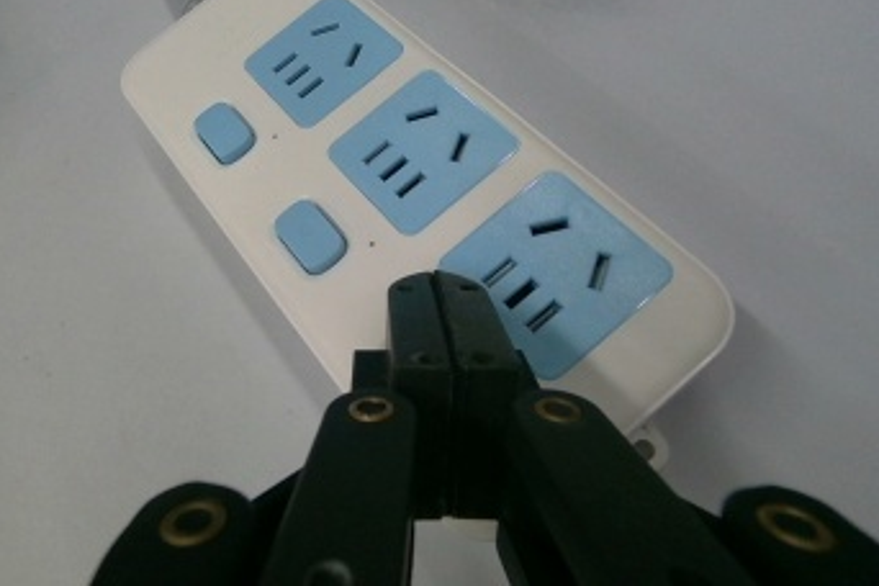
(1) A robot computes the horizontal offset from the small rounded blue switch button at pixel (224, 132) to the power strip in image pixels, with x increasing rightward. Is that offset negative or positive?
[a] negative
[b] positive
Solution: b
(2) If a box is put right beside the power strip on its right-hand side in the picture, is it horizontally closer to the small rounded blue switch button at pixel (224, 132) than the power strip is?
[a] no
[b] yes
Solution: a
